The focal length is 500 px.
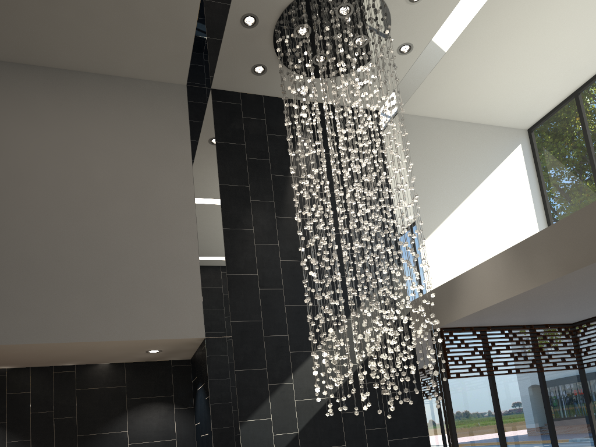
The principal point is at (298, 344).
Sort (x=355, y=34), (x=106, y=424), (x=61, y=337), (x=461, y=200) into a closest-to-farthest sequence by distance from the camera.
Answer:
(x=61, y=337)
(x=355, y=34)
(x=106, y=424)
(x=461, y=200)

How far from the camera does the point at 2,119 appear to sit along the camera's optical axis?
5289 mm

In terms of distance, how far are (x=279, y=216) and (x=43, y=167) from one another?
2611 mm

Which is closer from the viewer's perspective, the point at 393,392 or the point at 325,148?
the point at 393,392

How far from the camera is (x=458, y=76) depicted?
644cm

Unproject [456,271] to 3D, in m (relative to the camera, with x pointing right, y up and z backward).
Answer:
(2.15, 0.98, -6.80)

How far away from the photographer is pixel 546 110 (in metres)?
7.37

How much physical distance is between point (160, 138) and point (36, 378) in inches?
126

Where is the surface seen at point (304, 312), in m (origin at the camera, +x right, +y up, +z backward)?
(0.07, 0.38, -5.94)

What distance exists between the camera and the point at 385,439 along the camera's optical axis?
5933mm

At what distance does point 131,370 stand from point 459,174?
5.29 m

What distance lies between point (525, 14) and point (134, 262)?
511 centimetres

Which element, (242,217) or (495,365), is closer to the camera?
(242,217)

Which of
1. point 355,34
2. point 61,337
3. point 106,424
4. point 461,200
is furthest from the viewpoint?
point 461,200

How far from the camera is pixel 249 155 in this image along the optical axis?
615 centimetres

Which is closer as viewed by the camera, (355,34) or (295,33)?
(295,33)

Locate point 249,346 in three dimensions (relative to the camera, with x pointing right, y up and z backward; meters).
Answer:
(-0.54, -0.03, -5.64)

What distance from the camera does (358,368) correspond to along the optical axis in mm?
6016

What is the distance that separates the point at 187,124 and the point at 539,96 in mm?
4890

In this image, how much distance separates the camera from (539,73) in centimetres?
654

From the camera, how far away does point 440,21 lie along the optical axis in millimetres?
5527

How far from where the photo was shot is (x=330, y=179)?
6.45 meters

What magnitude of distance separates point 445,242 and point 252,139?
289cm
